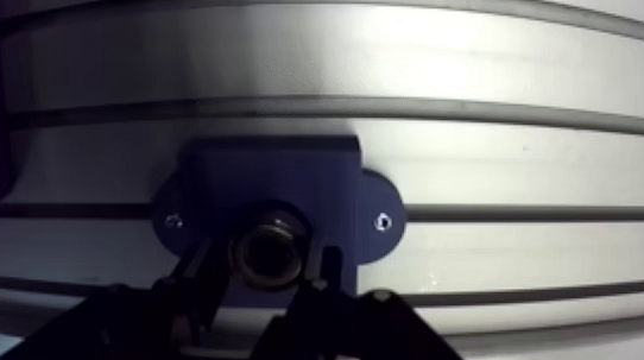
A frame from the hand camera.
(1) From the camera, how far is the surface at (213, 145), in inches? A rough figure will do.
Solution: 7 in.
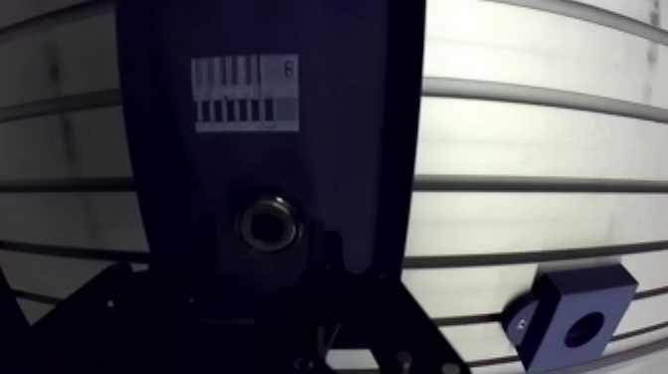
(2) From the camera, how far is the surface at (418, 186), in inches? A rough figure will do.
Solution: 8 in.
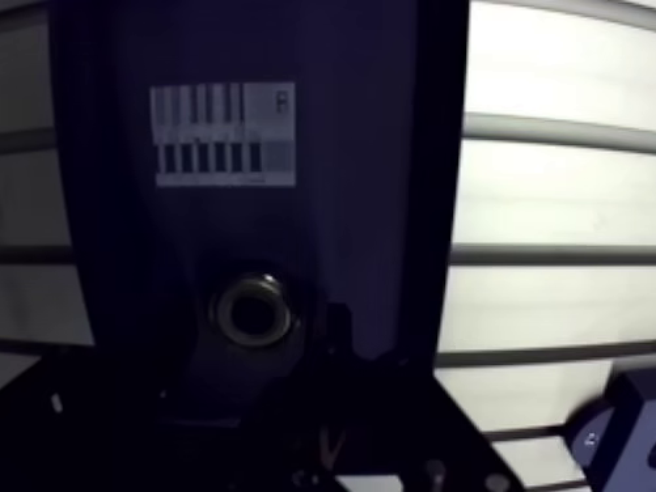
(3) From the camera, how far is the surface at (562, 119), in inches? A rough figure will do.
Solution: 6 in.
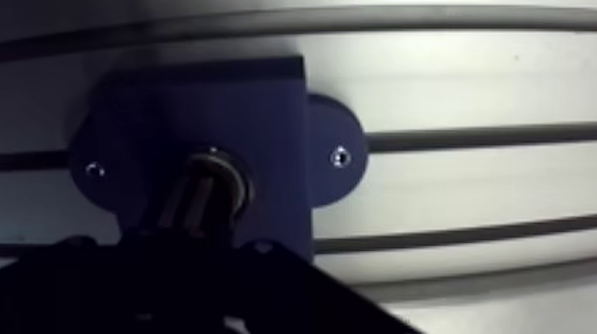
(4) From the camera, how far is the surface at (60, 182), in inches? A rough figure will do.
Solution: 8 in.
